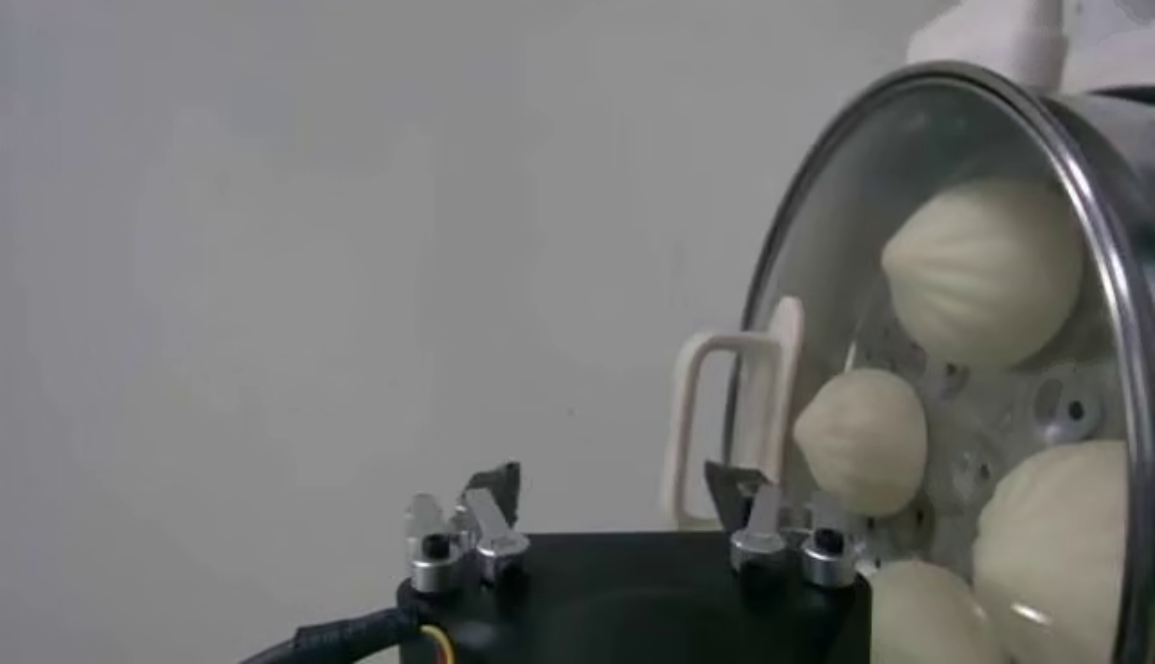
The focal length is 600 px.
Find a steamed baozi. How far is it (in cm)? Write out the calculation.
Pixel: (984, 271)
Edges: (960, 185), (1017, 364)
Size in pixels = sqrt((1017 - 960)**2 + (364 - 185)**2) = 188 px
Real size ~ 7.8 cm
Distance from the camera = focal length * real size / size in pixels = 600 * 7.8 / 188 = 24.9 cm
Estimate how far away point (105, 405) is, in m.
0.601
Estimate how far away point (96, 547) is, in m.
0.609
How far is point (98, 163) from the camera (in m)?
0.589
